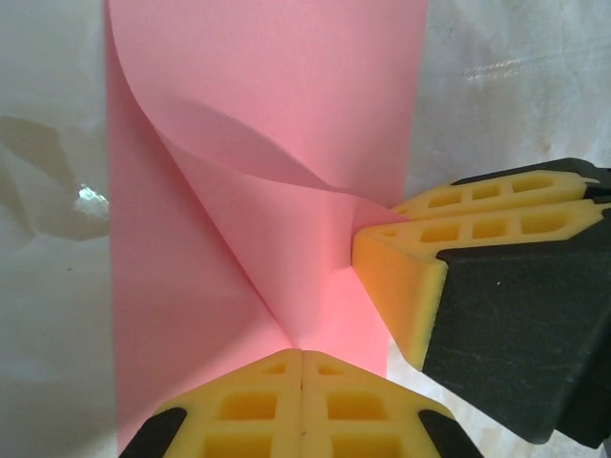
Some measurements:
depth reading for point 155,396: 90 millimetres
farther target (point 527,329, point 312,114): point 312,114
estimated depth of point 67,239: 74 millimetres
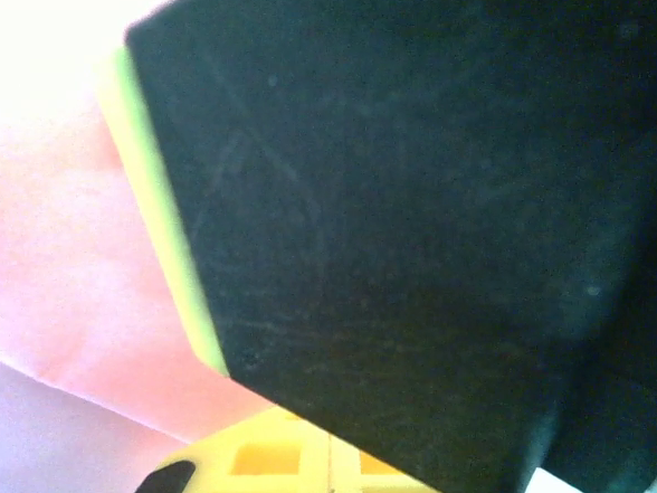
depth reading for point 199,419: 86 millimetres
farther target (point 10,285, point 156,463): point 156,463
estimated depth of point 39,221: 62 millimetres
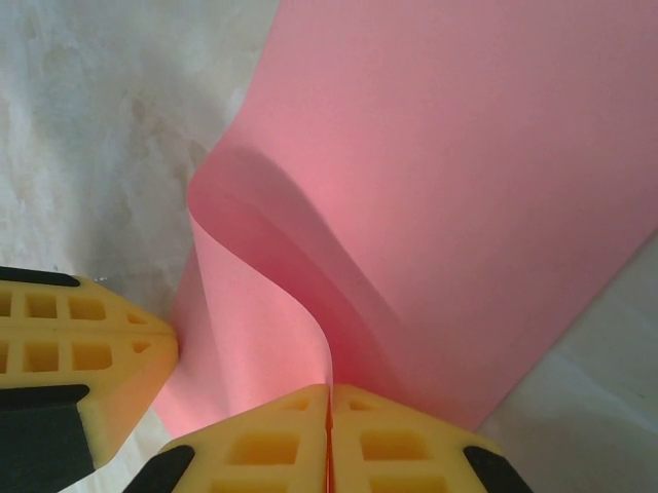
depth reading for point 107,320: 121 millimetres
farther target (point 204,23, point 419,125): point 204,23
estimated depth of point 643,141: 63 millimetres
